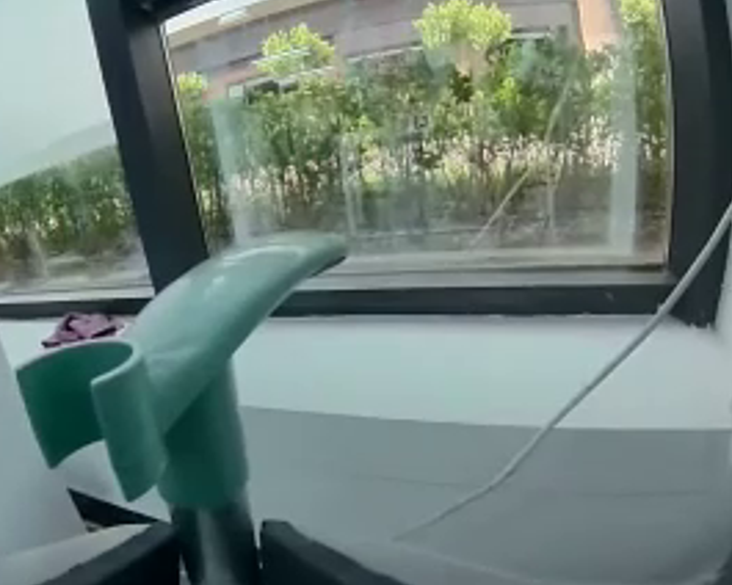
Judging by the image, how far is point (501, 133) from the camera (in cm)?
72.6

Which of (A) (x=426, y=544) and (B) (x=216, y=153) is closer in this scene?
(A) (x=426, y=544)

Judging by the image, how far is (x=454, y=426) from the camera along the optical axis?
0.470 m

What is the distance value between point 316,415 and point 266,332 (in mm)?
263

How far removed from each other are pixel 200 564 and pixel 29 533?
654mm

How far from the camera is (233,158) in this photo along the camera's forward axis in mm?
787

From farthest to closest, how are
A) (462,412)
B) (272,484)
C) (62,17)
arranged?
(62,17)
(272,484)
(462,412)

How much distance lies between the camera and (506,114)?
2.338 feet

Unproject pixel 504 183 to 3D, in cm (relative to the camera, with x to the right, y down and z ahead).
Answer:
(24.9, -19.1, 75.7)

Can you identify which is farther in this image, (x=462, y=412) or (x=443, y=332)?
(x=443, y=332)

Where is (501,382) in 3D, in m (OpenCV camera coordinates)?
(0.174, 0.111, 0.540)

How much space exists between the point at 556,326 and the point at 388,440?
34.6 centimetres

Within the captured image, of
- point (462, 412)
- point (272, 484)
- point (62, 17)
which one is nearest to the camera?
point (462, 412)

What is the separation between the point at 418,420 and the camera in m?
0.476

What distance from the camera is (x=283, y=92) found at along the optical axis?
0.730 meters

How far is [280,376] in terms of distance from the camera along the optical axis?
0.577 meters

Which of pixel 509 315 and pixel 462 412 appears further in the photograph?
pixel 509 315

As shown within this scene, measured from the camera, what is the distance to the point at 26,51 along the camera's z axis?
675 mm

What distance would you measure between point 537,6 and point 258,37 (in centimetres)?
48.3

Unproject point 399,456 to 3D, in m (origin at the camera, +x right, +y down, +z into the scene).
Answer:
(0.046, 0.196, 0.494)

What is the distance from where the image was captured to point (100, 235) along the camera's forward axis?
855 mm

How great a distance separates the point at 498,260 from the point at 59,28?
1.028 meters

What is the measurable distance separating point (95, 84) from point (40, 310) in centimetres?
61.0
